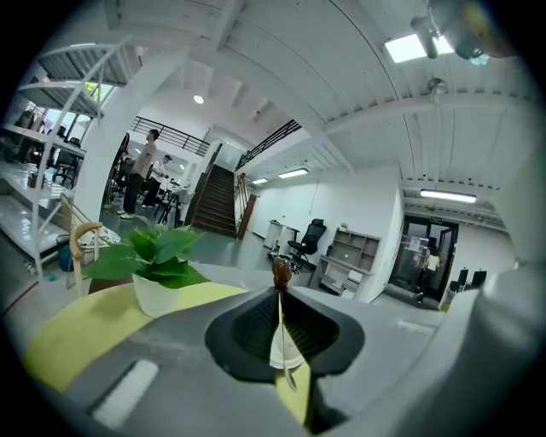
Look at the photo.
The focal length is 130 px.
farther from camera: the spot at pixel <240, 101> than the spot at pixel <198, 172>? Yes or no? yes
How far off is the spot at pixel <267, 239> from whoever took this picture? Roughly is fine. 3.3 metres
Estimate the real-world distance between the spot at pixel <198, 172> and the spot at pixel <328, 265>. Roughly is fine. 3.5 metres
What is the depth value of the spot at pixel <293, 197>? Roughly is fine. 3.6 metres
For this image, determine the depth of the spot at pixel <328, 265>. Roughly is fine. 2.3 metres
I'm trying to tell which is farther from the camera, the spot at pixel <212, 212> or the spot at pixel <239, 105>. the spot at pixel <239, 105>
